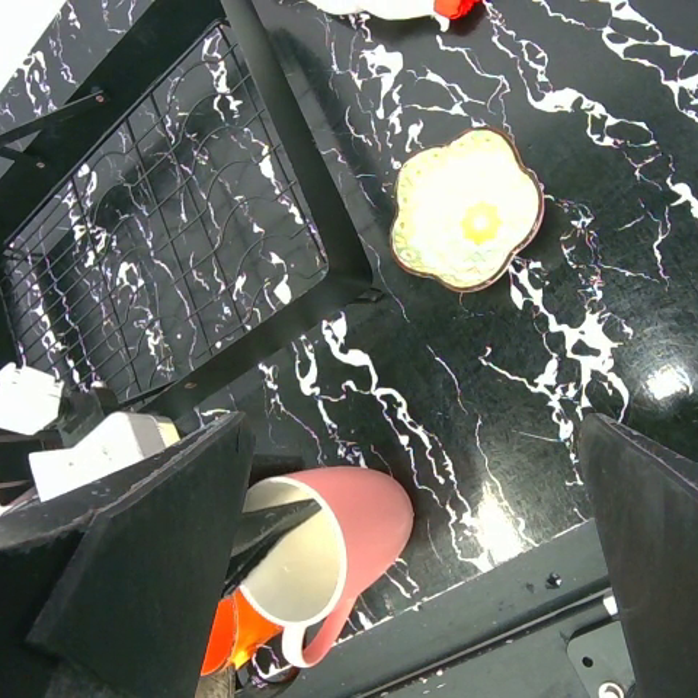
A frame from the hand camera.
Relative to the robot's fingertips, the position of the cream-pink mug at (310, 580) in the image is lower.
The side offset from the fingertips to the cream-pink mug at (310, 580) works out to 6 cm left.
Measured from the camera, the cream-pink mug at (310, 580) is 34 cm away.
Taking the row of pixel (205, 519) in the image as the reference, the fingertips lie above it.
